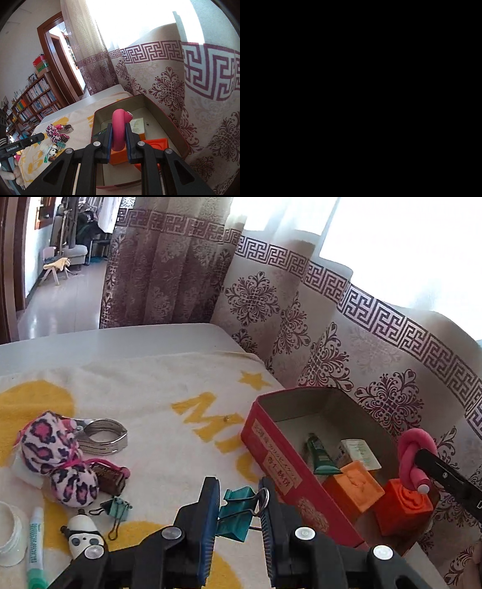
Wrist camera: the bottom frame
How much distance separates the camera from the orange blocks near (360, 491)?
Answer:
227 millimeters
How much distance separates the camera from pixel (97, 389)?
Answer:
324 millimeters
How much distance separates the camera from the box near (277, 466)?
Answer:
268 millimeters
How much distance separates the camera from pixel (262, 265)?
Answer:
520 millimeters
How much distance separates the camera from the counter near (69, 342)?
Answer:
413 millimeters
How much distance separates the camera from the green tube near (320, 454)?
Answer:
259 millimeters
